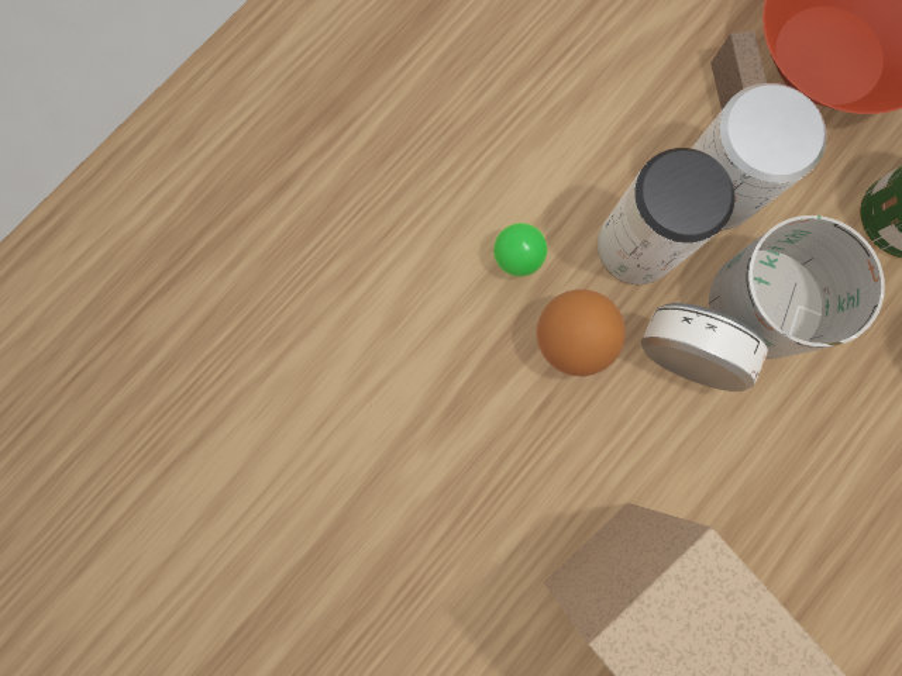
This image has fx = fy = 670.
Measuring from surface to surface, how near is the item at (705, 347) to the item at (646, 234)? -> 2.6 cm.
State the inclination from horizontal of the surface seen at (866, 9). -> 55 deg.
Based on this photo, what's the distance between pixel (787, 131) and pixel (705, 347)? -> 15.8 cm.
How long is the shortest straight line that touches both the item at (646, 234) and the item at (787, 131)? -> 1.5 cm.
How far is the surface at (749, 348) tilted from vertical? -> 63 deg.
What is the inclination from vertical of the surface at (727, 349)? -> 84 deg.
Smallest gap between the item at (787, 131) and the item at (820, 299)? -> 2.0 cm.
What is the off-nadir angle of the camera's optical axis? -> 9 deg.
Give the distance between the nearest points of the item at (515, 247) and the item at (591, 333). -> 2.8 cm.
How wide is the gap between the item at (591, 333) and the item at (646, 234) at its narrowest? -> 2.9 cm.
